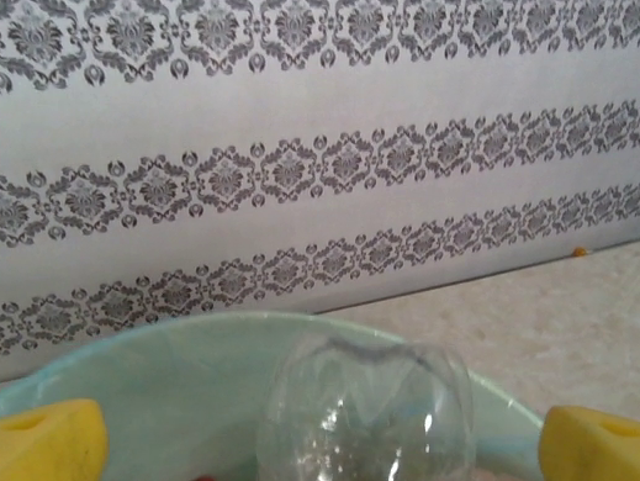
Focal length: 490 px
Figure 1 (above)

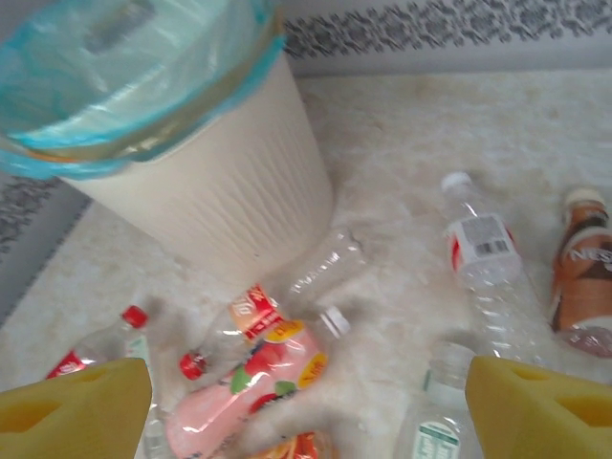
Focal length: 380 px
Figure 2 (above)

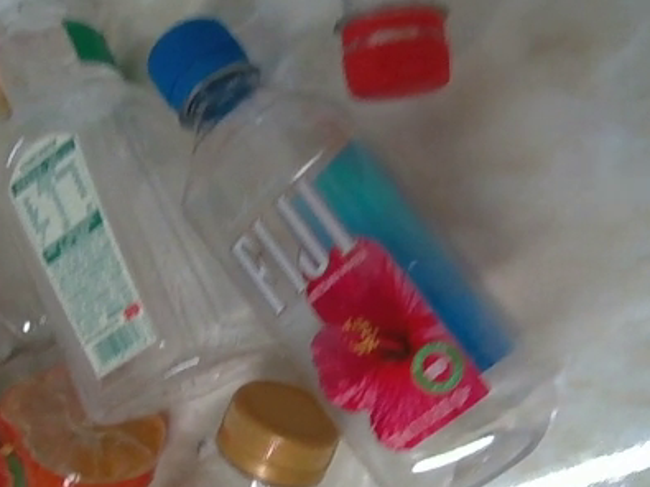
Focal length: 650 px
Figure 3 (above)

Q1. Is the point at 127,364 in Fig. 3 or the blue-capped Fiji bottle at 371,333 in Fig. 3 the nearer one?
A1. The blue-capped Fiji bottle at 371,333 in Fig. 3

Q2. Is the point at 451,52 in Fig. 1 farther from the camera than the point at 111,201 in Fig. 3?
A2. Yep

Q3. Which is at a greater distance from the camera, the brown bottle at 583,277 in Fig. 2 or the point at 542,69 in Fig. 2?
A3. The point at 542,69 in Fig. 2

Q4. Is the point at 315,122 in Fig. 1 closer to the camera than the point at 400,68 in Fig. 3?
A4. Nope

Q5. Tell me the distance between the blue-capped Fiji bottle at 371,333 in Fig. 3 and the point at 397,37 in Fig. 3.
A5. 7.8 cm

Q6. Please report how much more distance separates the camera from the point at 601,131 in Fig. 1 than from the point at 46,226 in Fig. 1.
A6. 17.9 cm

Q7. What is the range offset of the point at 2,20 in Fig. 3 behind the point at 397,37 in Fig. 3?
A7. 6.4 cm

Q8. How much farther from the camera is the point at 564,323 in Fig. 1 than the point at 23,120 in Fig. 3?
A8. 39.5 cm

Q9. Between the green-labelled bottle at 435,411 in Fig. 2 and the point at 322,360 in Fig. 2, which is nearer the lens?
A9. The green-labelled bottle at 435,411 in Fig. 2

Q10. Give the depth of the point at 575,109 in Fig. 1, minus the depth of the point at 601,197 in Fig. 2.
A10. 17.2 cm

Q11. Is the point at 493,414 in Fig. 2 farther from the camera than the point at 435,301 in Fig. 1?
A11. Nope

